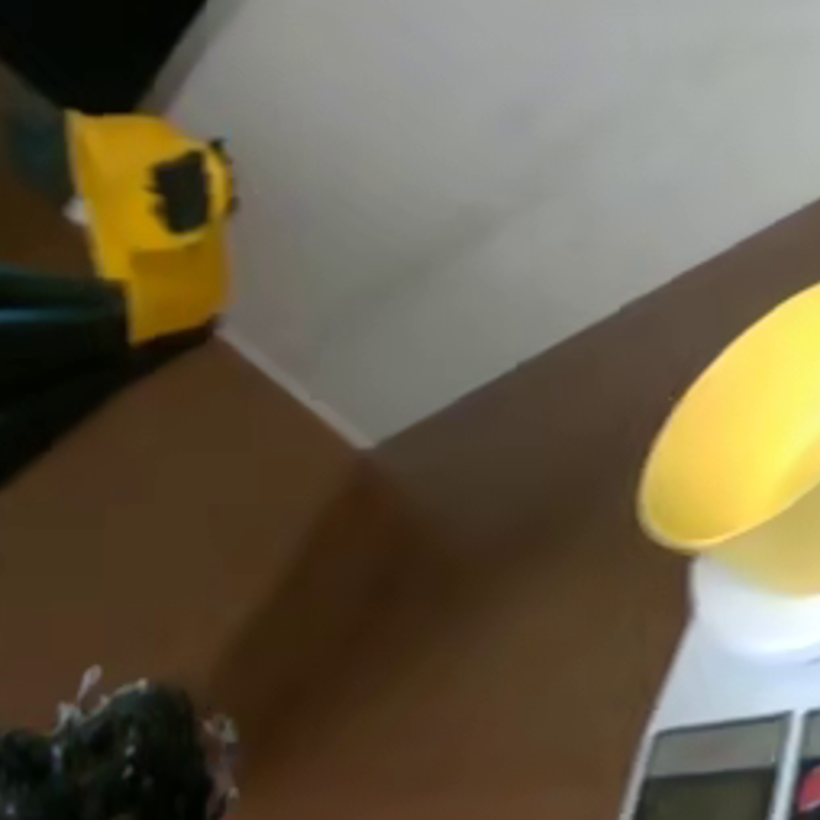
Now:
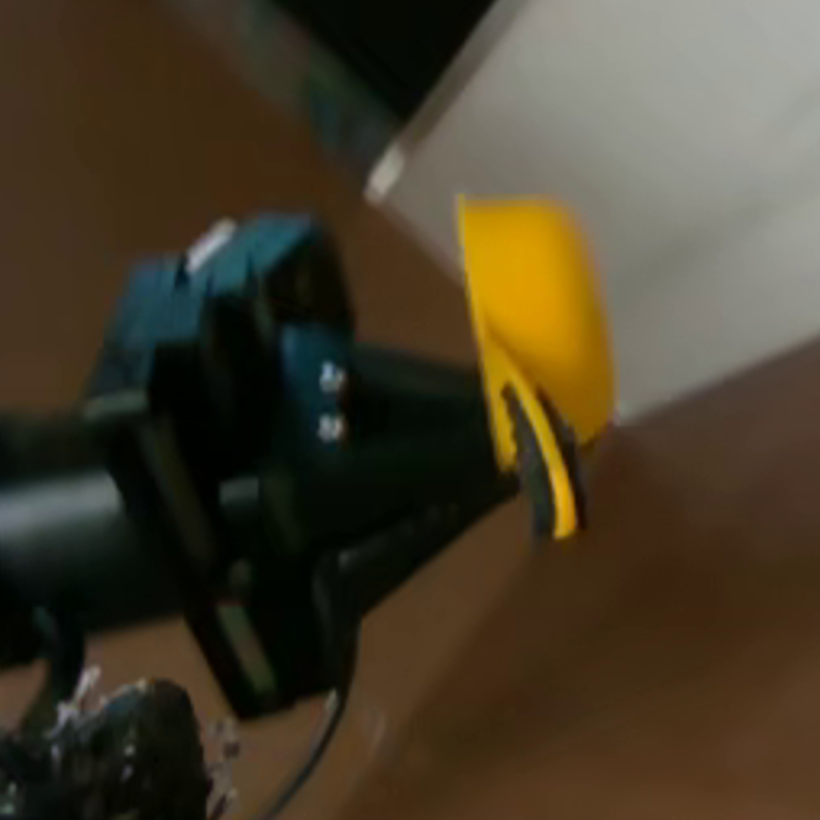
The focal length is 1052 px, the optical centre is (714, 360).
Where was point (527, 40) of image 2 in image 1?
[242, 58]
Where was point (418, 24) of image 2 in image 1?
[126, 47]
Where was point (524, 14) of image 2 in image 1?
[236, 30]
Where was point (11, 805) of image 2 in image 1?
on the gripper
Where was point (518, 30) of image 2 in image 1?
[231, 48]
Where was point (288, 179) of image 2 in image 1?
out of view
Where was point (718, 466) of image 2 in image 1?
[462, 486]
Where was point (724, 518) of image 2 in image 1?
[465, 532]
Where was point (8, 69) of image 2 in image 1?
out of view
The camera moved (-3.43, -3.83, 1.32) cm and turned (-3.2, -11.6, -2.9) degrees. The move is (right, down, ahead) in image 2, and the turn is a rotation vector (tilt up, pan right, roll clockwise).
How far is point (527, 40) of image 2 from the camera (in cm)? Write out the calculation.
Same point in image 1: (242, 58)
Lens distortion: small
With the camera's turn undone = (242, 58) rotated by (3.2, 11.6, 2.9) degrees = (490, -2)
Shift in y = -2 - 40 = -42 px
Pixels from centre = -2 - 360 = -362 px
Depth = (focal length * move down - pixels from centre * move ahead) / shift = (1052 * (-3.83) - (-362) * 1.32) / (-42) = (-4029.16 - (-477.84)) / (-42) = -3551.32 / (-42) = 84.6 cm
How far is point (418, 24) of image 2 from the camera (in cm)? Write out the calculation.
Same point in image 1: (126, 47)
Lens distortion: small
With the camera's turn undone = (126, 47) rotated by (3.2, 11.6, 2.9) degrees = (389, -11)
Shift in y = -11 - 24 = -35 px
Pixels from centre = -11 - 360 = -371 px
Depth = (focal length * move down - pixels from centre * move ahead) / shift = (1052 * (-3.83) - (-371) * 1.32) / (-35) = (-4029.16 - (-489.72)) / (-35) = -3539.44 / (-35) = 101.1 cm
